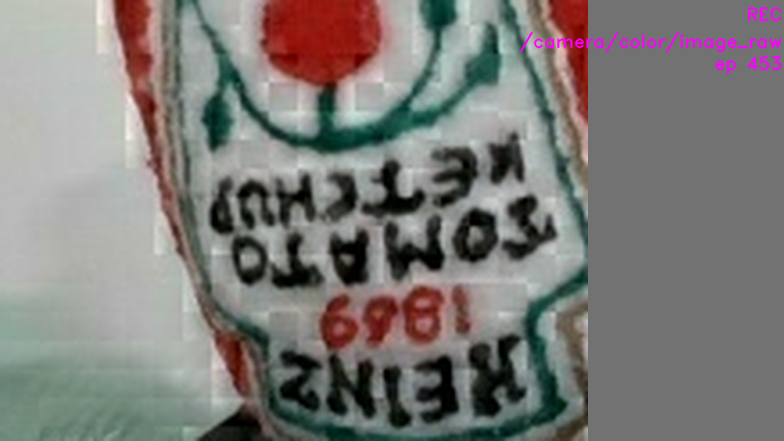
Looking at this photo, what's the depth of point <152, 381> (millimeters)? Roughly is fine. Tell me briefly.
Close to 409 mm.

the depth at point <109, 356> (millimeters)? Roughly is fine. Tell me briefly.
407 mm.

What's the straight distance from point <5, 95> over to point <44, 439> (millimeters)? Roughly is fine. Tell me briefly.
Best guess: 129 mm.

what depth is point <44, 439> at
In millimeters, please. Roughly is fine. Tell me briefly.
Depth: 402 mm.

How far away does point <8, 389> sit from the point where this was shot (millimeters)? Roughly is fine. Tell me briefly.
Maybe 402 mm.

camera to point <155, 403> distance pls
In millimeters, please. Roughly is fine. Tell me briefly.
About 408 mm from the camera.

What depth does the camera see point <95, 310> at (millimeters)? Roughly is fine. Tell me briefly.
Looks like 409 mm.

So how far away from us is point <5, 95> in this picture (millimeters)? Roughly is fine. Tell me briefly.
409 mm from the camera.

